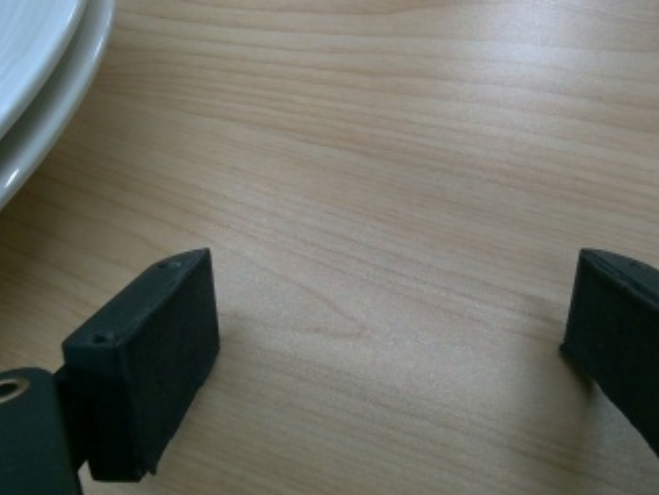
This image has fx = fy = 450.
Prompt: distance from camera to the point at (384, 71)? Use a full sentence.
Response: Seen from the camera, the point at (384, 71) lies at a depth of 14.5cm.

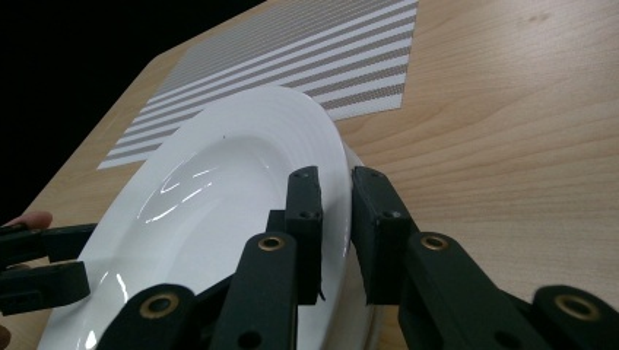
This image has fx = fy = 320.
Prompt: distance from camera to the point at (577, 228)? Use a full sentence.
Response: Seen from the camera, the point at (577, 228) lies at a depth of 12.7cm.

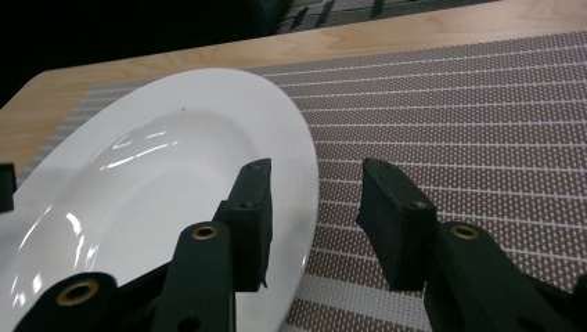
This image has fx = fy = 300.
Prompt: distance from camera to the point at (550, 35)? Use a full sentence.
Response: Seen from the camera, the point at (550, 35) lies at a depth of 16.5cm.

